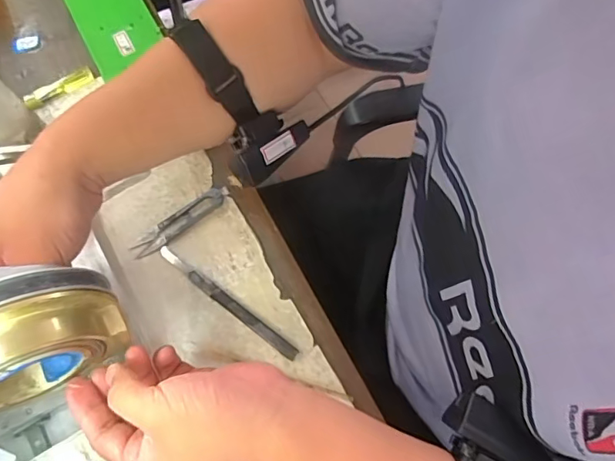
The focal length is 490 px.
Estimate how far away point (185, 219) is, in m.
0.479
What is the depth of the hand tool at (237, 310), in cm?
45.1
